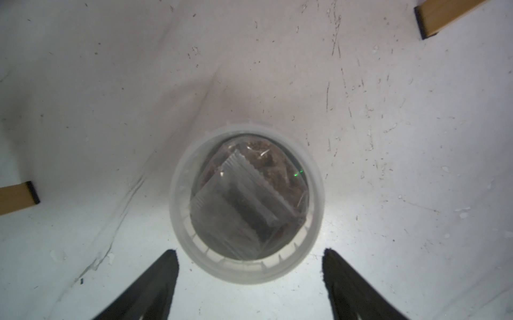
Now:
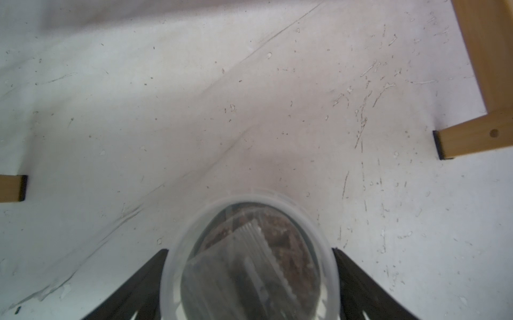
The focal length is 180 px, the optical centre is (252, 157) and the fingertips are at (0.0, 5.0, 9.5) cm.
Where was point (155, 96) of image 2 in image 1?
[112, 63]
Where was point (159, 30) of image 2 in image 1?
out of view
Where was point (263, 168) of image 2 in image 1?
[243, 106]
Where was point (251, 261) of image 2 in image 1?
[244, 185]
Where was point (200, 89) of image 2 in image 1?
[155, 40]
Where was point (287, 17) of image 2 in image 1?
out of view
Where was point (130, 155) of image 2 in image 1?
[113, 133]
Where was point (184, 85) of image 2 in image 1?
[136, 40]
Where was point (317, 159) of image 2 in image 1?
[295, 79]
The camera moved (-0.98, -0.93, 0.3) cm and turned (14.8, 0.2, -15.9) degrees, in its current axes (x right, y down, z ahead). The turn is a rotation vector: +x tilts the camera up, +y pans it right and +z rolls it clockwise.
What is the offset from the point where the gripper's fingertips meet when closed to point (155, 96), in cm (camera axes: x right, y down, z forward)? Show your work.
Same point in image 1: (112, 63)
Lens distortion: small
With the camera's turn undone = (112, 63) rotated by (-14.8, -0.2, 15.9) degrees = (149, 86)
Parallax in y = 86 - 96 = -10 px
Pixels from centre = 86 - 157 = -71 px
Depth = (focal length × move down - pixels from centre × move ahead) / parallax = (180 × (-0.93) - (-71) × 0.3) / (-10) = (-167.4 - (-21.3)) / (-10) = -146.1 / (-10) = 14.6 cm
Right of the camera ≈ -7.8 cm
Down from the camera ≈ -4.7 cm
Offset = (right, down, depth) - fingertips = (-7.8, -4.7, 14.6) - (0.0, 5.0, 9.5) = (-7.8, -9.7, 5.1) cm
Between the fingers? no
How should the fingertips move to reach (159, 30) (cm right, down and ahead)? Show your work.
Same point in image 1: out of view, so can't triangulate
Estimated depth ≈ 16.6 cm
Right of the camera ≈ -8.5 cm
Down from the camera ≈ -11.1 cm
Offset = (right, down, depth) - fingertips = (-8.5, -11.1, 16.6) - (0.0, 5.0, 9.5) = (-8.5, -16.1, 7.1) cm
Between the fingers? no
